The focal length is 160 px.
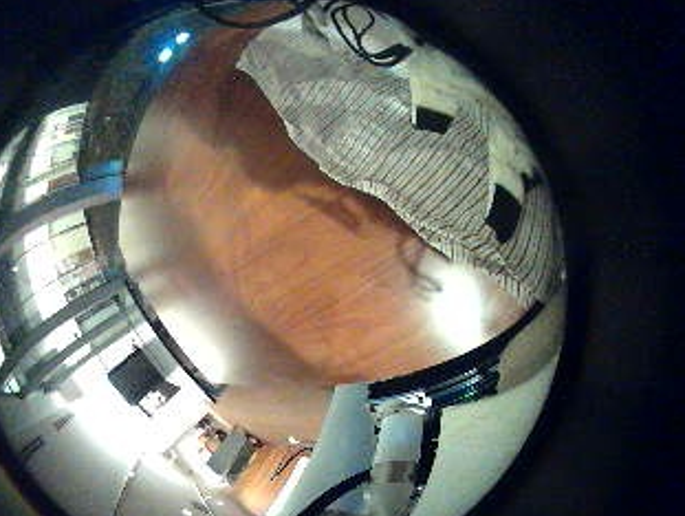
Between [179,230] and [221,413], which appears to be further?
[221,413]

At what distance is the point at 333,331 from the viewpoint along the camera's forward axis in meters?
0.18

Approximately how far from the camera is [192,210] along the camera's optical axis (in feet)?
0.52

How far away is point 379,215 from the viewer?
0.14m

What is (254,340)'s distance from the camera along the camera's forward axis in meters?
0.21

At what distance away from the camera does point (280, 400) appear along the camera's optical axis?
146.8 cm

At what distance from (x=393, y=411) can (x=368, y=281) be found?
1.025 feet

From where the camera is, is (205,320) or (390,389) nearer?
(205,320)

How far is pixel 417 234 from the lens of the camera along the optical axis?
14.5 cm

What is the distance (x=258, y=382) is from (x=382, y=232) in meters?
0.35

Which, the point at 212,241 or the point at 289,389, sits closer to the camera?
the point at 212,241

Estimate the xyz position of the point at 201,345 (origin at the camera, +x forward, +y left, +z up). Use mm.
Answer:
(251, 315, -204)

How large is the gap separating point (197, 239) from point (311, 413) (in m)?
2.26

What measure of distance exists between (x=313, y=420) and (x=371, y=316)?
239.9 centimetres

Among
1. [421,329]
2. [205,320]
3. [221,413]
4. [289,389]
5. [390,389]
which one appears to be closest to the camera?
[421,329]

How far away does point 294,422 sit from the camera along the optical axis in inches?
63.77

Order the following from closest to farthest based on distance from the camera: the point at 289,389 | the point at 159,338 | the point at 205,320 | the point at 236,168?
the point at 236,168 → the point at 205,320 → the point at 159,338 → the point at 289,389

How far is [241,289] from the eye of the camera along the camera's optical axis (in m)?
0.18

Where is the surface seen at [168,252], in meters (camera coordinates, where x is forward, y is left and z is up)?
(0.184, 0.298, 0.025)

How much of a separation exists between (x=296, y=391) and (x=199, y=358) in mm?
1542

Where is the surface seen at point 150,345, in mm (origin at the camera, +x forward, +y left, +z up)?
(428, 1094, -505)

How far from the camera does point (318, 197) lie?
0.14 meters

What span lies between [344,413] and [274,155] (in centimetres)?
115.2
